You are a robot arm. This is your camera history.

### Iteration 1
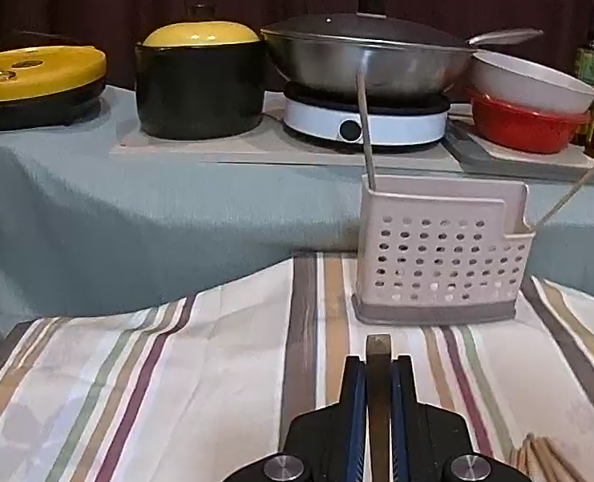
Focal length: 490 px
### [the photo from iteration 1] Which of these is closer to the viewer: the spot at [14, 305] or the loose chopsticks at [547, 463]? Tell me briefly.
Pretty sure it's the loose chopsticks at [547, 463].


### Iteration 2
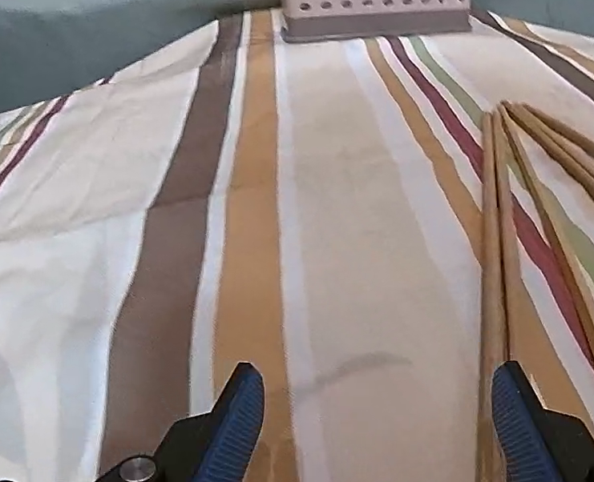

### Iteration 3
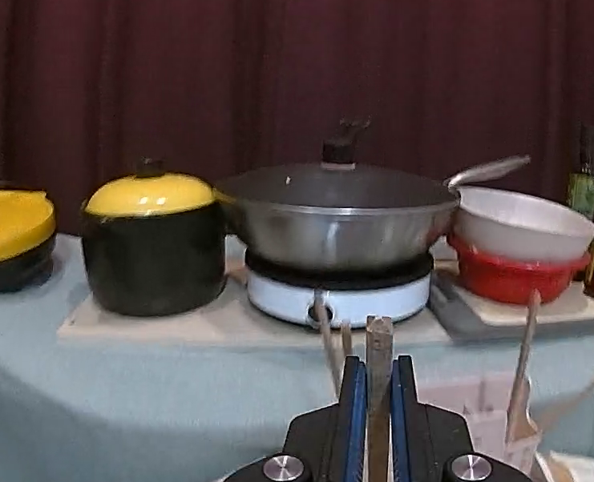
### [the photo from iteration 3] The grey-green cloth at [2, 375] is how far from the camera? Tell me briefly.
Close to 0.512m.

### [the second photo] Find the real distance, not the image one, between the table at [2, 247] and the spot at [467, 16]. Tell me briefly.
I get 0.439m.

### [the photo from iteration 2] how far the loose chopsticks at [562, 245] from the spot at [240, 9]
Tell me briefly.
The distance is about 0.481m.

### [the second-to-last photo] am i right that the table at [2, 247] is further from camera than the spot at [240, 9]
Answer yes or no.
No

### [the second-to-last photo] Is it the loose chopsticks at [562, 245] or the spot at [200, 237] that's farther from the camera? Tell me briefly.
The spot at [200, 237] is more distant.

